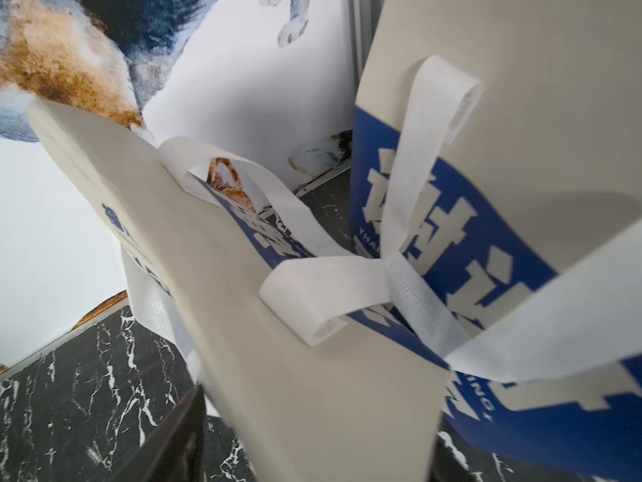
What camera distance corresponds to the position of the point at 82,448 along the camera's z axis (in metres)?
0.290

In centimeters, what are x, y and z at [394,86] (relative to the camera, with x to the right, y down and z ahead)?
(3.7, -7.5, 14.5)

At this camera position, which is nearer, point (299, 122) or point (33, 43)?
point (33, 43)

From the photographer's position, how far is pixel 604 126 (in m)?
0.089

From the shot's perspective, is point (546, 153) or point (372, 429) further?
point (546, 153)

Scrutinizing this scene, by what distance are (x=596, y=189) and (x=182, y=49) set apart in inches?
10.99

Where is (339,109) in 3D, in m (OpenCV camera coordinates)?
(0.022, -0.157, 0.351)

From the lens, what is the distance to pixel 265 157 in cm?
34.5

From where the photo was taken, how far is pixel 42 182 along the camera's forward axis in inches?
9.06

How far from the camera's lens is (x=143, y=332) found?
0.339 meters

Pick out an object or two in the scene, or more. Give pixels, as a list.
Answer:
- beige-and-blue fabric takeout bag (295,396)

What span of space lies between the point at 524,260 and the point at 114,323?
0.456 m

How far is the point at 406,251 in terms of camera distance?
0.192 m

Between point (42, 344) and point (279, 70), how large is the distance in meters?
0.498

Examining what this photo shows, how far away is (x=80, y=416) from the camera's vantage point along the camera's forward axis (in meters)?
0.306

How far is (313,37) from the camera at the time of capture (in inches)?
10.73

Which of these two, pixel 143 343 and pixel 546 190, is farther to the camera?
pixel 143 343

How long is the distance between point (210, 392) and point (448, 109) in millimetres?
131
